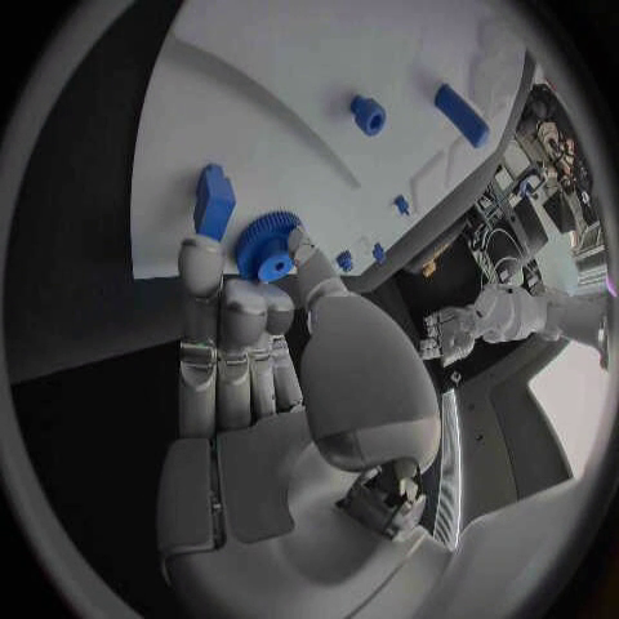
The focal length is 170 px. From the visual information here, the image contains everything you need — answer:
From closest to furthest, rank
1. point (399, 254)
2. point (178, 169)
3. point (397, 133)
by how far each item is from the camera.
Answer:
point (178, 169)
point (397, 133)
point (399, 254)

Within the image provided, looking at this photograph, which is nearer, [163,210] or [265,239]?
[163,210]

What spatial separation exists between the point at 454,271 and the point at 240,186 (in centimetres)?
284.3

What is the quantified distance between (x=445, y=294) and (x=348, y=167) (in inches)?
108.32

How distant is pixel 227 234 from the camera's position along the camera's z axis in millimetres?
113

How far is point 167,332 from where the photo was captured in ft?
0.553

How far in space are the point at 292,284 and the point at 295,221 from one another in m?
0.122

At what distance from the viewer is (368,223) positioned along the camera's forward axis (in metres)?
0.199

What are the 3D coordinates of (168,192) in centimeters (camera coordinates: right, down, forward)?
(-7.1, -4.9, 6.6)

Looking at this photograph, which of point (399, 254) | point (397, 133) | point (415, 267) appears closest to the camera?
point (397, 133)

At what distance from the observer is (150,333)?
0.150 metres

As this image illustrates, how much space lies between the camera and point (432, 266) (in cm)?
166.5

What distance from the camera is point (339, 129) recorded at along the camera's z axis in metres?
0.081

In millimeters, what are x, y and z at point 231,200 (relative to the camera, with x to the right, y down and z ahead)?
(-31, -37, 64)

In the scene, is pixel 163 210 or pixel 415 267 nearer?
pixel 163 210

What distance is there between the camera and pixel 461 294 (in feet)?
6.135

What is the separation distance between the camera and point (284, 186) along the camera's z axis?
0.104m

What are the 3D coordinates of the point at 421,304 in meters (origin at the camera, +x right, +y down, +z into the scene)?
(1.722, -0.059, 2.229)

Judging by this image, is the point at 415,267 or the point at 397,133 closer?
the point at 397,133

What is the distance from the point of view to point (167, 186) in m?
0.063

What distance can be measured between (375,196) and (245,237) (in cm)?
13.5

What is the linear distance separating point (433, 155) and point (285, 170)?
17.0 centimetres
